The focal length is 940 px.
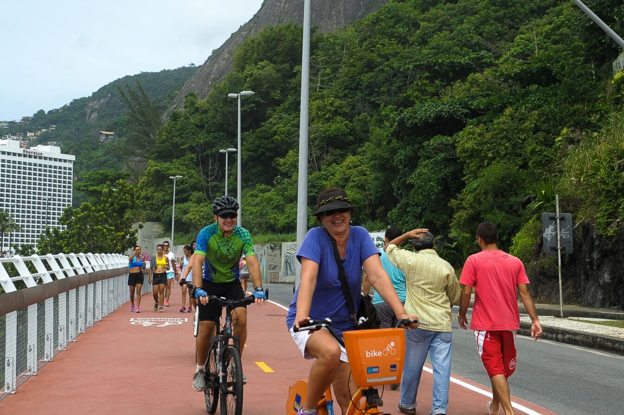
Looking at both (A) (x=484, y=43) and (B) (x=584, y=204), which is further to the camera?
(A) (x=484, y=43)

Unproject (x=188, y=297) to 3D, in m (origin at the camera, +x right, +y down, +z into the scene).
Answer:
(-3.63, 2.65, 27.57)

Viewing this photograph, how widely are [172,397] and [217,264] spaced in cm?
185

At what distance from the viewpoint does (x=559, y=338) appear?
1880 cm

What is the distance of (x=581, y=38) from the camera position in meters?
43.0

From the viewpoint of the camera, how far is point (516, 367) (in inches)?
528

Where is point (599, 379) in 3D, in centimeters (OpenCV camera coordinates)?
(361, 216, 1236)

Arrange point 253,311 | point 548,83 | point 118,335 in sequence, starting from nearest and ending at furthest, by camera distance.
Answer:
point 118,335, point 253,311, point 548,83

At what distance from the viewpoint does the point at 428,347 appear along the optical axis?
30.0 ft

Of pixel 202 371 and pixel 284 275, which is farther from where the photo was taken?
pixel 284 275

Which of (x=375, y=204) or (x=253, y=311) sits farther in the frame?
(x=375, y=204)

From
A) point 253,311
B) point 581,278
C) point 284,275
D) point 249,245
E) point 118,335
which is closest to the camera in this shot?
point 249,245

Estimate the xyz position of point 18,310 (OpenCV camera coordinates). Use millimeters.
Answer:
(-3330, 1173, 10562)

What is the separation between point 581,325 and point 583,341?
265 cm

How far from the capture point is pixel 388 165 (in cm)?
5666

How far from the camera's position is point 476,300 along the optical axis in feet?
28.1

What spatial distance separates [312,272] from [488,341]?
143 inches

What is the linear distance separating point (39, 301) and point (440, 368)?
5.61 meters

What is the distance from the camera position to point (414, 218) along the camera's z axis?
50.4 m

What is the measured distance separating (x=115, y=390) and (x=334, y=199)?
579 cm

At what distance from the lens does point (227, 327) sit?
8439 millimetres

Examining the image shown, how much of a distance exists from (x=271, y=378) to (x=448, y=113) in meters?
40.2

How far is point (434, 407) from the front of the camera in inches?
344
